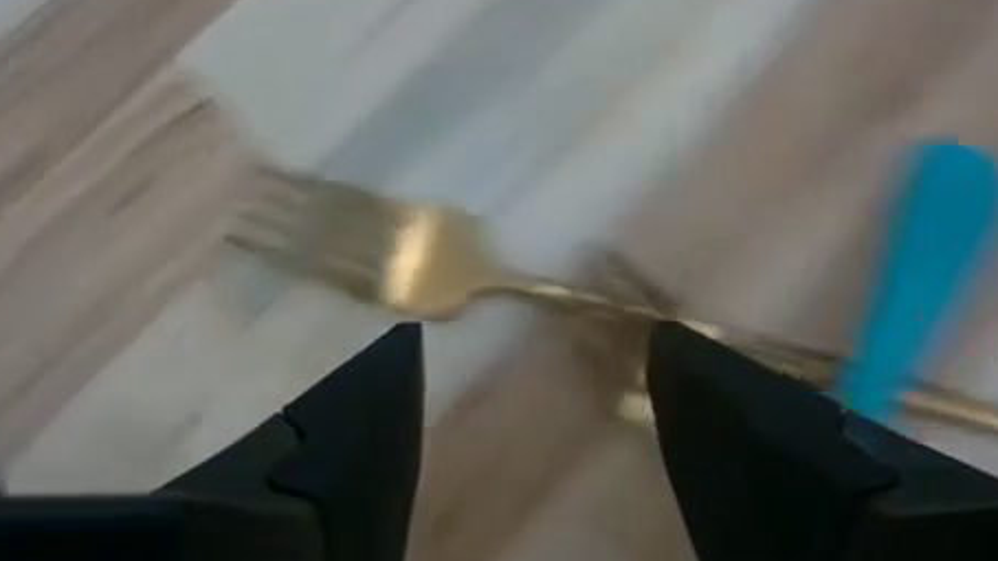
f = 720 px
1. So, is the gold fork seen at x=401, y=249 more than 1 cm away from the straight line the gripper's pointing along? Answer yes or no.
yes
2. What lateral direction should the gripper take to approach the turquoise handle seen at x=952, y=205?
right
